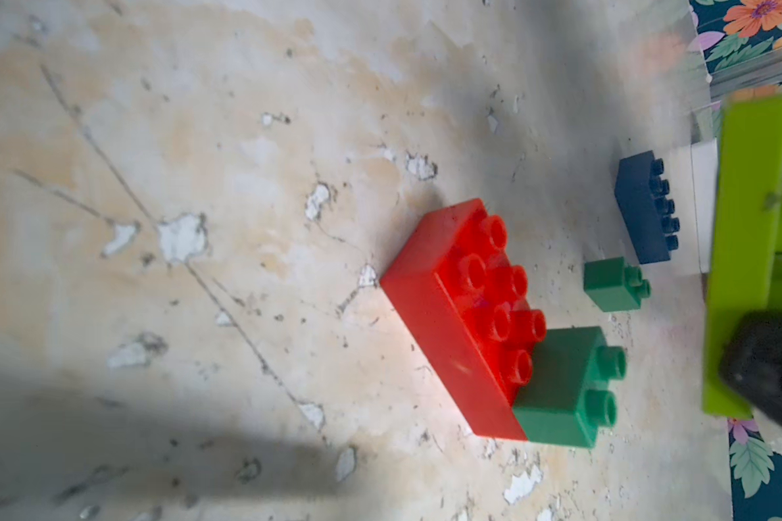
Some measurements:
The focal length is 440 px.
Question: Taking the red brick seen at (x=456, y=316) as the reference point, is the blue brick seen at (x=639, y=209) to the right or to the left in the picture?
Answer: right

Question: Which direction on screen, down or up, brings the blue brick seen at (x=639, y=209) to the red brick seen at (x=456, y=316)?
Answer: down

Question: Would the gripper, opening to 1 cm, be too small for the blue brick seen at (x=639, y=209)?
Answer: yep

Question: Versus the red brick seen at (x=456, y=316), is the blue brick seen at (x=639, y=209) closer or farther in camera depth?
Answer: farther

